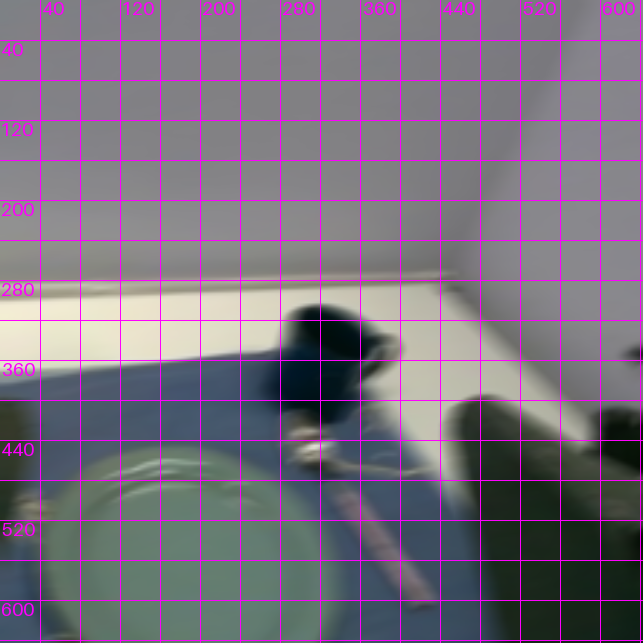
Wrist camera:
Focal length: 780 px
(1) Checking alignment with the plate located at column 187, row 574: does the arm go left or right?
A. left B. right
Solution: A
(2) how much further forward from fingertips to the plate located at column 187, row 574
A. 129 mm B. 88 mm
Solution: A
